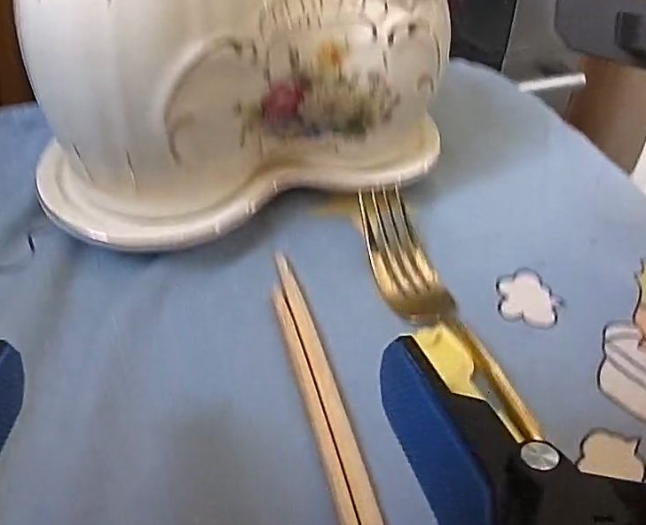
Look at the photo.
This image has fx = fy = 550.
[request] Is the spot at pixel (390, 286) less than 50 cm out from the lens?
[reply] yep
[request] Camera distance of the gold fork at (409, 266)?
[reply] 22.2 cm
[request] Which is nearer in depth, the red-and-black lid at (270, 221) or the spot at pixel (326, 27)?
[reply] I don't see a red-and-black lid.
